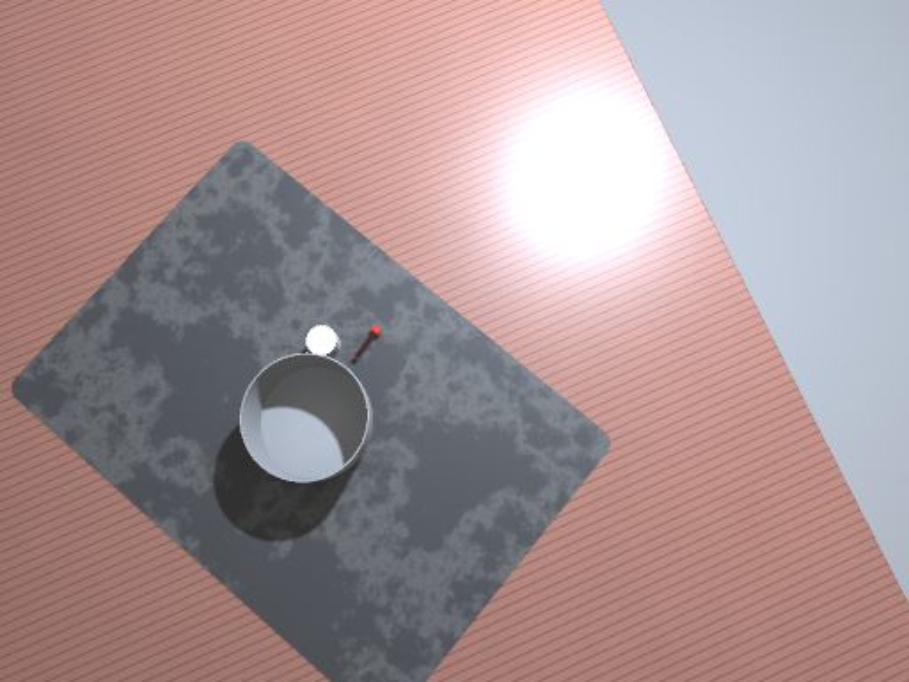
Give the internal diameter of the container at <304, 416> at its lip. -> 11 centimeters
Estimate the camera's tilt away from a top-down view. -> 10 deg
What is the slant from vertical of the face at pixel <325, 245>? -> 90 deg
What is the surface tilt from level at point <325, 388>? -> 0 deg
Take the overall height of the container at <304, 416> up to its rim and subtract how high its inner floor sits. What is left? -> 6 centimeters
